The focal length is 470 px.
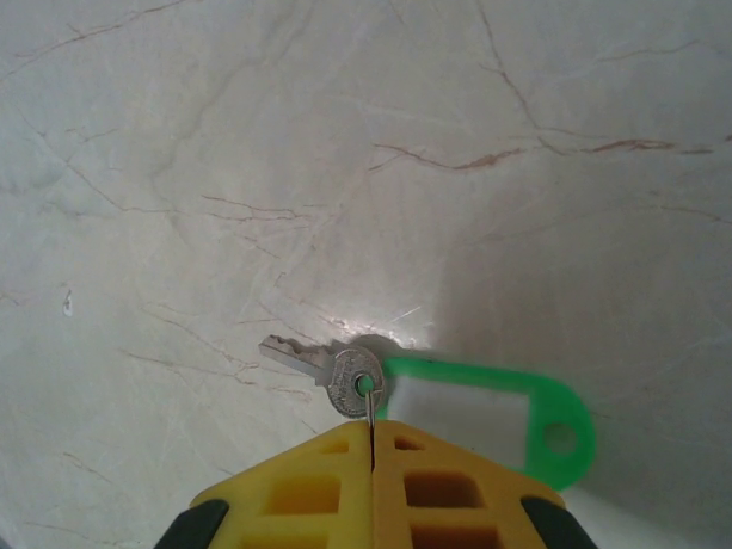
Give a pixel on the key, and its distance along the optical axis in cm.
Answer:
(311, 362), 11.9 cm

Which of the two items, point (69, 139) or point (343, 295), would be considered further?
point (69, 139)

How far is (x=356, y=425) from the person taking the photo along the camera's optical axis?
8.7 centimetres

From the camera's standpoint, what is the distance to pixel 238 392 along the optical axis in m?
0.14

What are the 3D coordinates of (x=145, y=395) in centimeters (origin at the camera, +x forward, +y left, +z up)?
(15.9, 7.5, -4.1)

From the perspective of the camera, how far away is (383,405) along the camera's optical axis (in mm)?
110

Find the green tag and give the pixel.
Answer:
[488,412]

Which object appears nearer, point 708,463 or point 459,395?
point 708,463

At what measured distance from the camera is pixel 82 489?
19.7 cm

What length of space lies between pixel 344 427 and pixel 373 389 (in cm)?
2.3

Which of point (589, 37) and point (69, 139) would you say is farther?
point (69, 139)

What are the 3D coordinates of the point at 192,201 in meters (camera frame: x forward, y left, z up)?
(0.128, 0.047, 0.020)

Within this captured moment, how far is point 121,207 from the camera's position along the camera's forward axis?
144 millimetres

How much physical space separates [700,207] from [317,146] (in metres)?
0.07

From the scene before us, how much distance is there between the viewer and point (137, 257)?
14.5 centimetres

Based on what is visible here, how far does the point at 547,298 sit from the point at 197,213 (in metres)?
0.09

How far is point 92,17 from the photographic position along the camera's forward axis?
0.433 ft

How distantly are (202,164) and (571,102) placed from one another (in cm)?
9.0

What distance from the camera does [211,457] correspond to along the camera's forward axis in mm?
148
